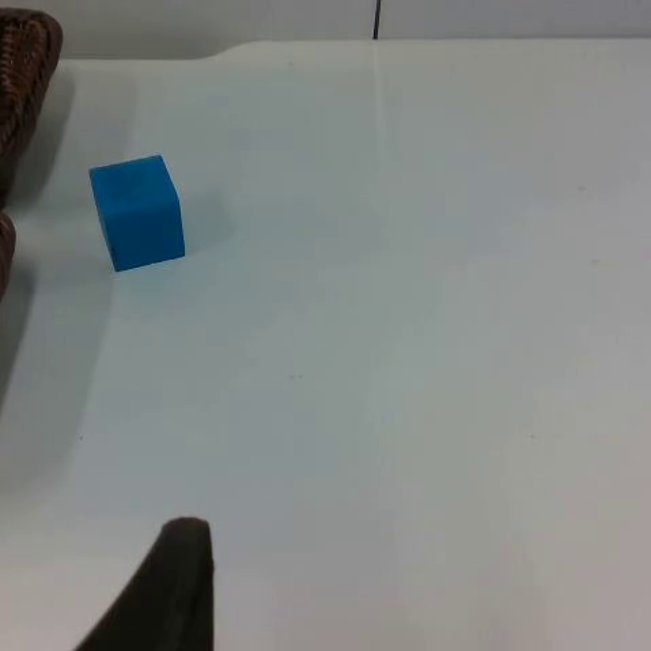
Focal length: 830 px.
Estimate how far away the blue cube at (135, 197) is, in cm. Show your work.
Actual span ≈ 6.8 cm
Edge pixels: (127, 161), (151, 264)
Span in pixels = √((151 - 127)² + (264 - 161)²) = 106 px
Distance = focal length × actual span / span in pixels = 830 × 6.8 / 106 = 53.2 cm
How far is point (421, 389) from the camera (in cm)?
47.9
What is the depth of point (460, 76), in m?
0.684
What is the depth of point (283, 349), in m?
0.500
